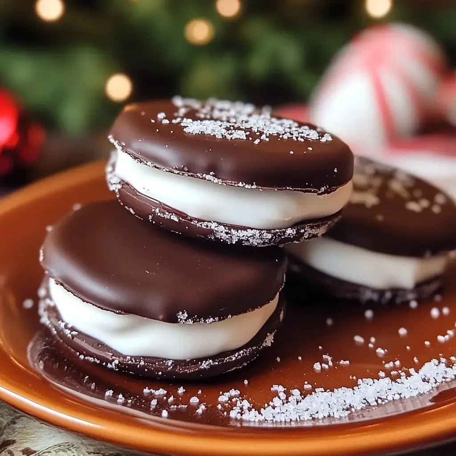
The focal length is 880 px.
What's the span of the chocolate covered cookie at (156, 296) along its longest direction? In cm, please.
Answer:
5.2
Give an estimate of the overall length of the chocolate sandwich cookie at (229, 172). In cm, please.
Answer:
5.4
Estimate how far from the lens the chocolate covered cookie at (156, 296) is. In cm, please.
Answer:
18.4
